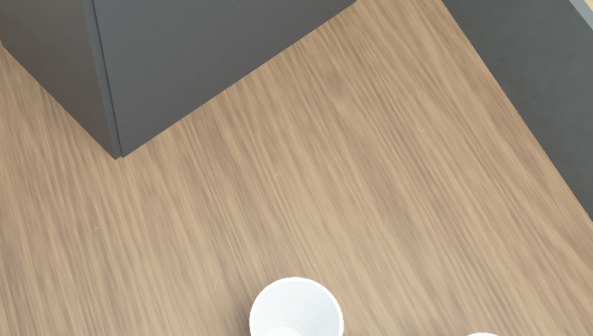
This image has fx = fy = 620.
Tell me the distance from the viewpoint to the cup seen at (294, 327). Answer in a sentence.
From the viewpoint of this photo, the cup seen at (294, 327) is 62.3 centimetres away.

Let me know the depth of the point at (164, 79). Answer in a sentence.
From the lens, the point at (164, 79) is about 65.6 centimetres away.

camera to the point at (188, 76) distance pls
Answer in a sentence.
The point at (188, 76) lies at roughly 68.8 centimetres from the camera.

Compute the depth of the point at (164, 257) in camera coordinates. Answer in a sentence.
The camera's distance to the point at (164, 257) comes out to 65.1 centimetres.

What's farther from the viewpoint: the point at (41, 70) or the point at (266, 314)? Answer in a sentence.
Comparing the point at (41, 70) with the point at (266, 314), the object at greater depth is the point at (41, 70).

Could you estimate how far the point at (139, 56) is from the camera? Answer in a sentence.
The camera depth at the point at (139, 56) is 59.7 centimetres.

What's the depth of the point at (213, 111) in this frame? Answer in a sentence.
The camera's distance to the point at (213, 111) comes out to 75.4 centimetres.

